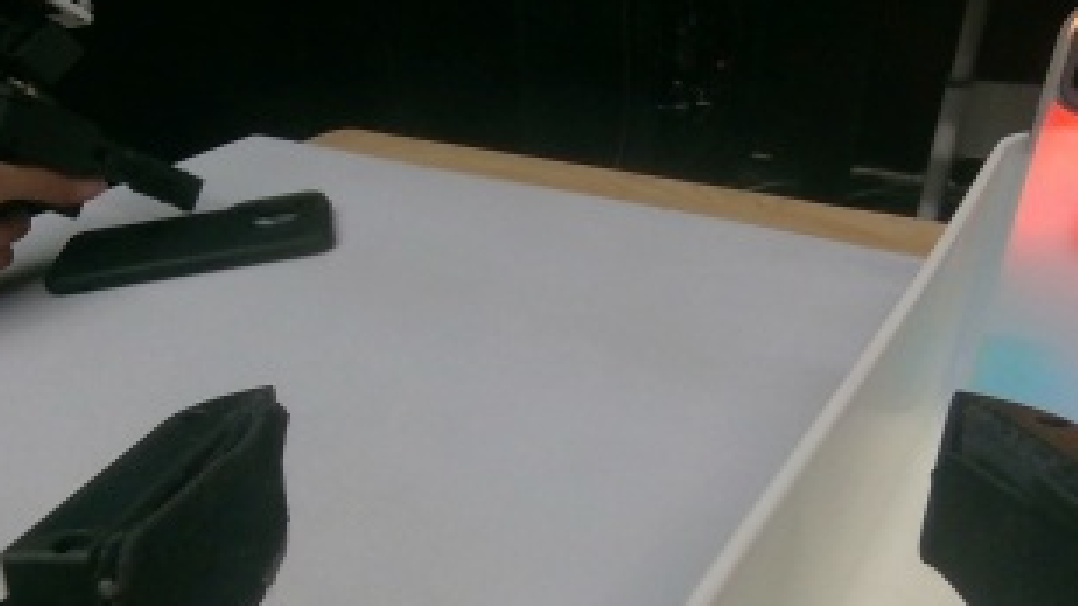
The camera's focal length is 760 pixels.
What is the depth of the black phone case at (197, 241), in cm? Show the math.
Physical size ≈ 16.1 cm
Opposite edges: (54, 265), (330, 219)
Size in pixels = √((330 - 54)² + (265 - 219)²) = 280 px
Depth = focal length · physical size / size in pixels = 760 · 16.1 / 280 = 43.7 cm
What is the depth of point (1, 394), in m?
0.350
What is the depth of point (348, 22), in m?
1.503
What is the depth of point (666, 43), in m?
1.811
